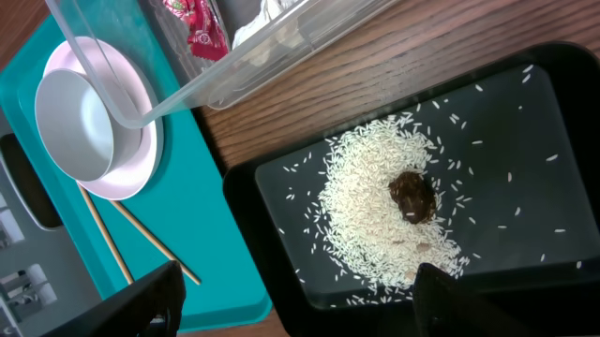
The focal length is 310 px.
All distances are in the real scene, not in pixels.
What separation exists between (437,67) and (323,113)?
0.094 meters

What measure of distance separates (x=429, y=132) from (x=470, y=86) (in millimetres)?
41

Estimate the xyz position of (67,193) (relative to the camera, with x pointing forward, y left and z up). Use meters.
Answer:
(0.440, 0.336, -0.038)

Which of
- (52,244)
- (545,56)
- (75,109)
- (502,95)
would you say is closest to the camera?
(545,56)

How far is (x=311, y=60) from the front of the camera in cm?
25.8

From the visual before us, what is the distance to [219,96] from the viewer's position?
0.903 feet

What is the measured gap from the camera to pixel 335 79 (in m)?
0.254

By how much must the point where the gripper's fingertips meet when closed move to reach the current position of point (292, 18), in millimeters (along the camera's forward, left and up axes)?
(59, 3, 111)

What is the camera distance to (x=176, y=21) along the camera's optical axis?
0.951 feet

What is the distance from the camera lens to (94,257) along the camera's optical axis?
0.448 metres

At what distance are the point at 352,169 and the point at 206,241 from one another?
0.196 m

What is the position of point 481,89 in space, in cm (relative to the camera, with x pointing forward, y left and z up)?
(21.3, -13.0, 5.5)

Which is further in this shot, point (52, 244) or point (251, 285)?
point (52, 244)

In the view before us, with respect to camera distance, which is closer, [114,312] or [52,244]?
[114,312]

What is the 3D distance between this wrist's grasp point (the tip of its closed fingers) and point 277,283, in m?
0.220

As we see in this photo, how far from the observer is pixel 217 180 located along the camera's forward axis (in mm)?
324

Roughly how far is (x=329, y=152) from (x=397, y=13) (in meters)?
0.119

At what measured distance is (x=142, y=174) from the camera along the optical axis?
0.352m

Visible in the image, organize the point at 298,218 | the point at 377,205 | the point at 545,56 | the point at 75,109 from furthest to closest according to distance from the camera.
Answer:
the point at 75,109 → the point at 298,218 → the point at 377,205 → the point at 545,56

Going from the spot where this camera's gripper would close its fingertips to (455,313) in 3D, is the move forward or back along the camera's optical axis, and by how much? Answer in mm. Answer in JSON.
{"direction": "back", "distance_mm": 25}

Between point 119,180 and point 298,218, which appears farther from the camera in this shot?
point 119,180

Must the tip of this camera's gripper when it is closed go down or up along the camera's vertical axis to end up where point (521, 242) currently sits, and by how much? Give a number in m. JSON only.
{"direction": "down", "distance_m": 0.023}

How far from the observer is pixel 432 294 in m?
0.081

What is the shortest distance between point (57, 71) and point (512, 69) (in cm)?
42.9

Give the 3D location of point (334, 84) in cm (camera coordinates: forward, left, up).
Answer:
(25.6, -3.1, 6.9)

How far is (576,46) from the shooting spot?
0.158 m

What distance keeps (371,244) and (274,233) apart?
9.8 cm
